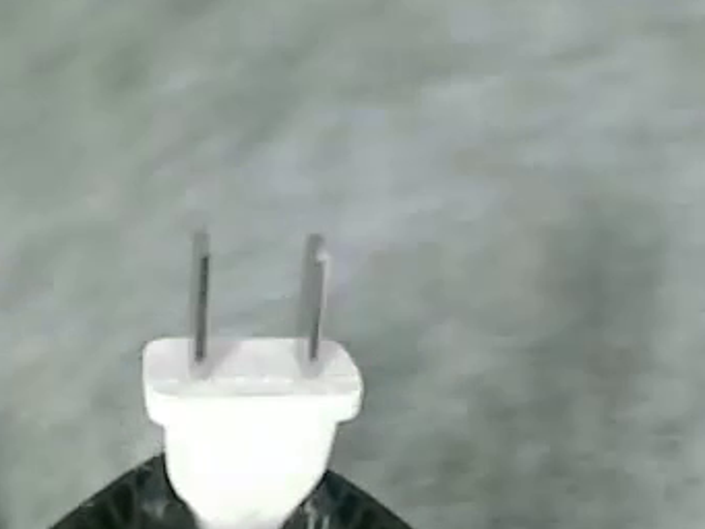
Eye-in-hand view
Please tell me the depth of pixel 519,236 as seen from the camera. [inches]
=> 6.7in
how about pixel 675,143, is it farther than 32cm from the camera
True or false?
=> false
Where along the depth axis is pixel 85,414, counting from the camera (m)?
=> 0.157m
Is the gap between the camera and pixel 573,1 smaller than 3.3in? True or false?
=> false
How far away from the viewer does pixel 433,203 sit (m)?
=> 0.164m
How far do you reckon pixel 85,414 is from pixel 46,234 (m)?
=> 0.032m
